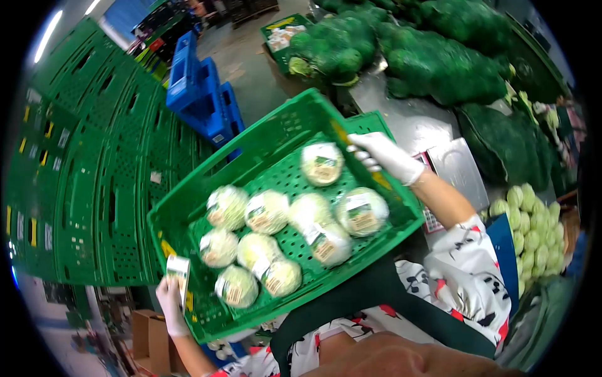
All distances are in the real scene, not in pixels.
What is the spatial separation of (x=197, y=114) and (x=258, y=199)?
1.076 meters

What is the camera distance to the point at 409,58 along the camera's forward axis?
22.60 inches

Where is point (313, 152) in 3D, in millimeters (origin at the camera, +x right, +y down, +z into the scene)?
(41, -88, 485)

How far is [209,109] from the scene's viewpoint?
1221 millimetres

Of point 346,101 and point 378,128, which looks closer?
point 378,128

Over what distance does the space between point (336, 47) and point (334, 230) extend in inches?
30.67

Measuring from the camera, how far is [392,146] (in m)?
0.318

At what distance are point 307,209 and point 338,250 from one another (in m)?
0.122

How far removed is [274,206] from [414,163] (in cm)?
34.1

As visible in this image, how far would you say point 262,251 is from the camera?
0.469 meters

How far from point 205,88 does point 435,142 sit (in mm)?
1644

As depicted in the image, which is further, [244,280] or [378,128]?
[378,128]

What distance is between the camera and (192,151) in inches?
45.90

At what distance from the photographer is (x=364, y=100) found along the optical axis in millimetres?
833

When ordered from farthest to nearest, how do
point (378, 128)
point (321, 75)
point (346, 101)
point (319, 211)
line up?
point (346, 101)
point (321, 75)
point (378, 128)
point (319, 211)

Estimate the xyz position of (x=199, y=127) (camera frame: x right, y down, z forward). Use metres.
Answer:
(-0.684, -0.420, 1.186)

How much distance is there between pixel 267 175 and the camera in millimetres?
632

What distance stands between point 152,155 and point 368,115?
100.5 cm

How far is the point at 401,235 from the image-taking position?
0.993ft

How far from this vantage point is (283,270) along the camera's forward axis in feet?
1.456

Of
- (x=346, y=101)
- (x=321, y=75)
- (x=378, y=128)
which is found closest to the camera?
(x=378, y=128)

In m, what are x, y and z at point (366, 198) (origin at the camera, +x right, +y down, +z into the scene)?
(0.157, 0.026, 0.420)

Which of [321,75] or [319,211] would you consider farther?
[321,75]
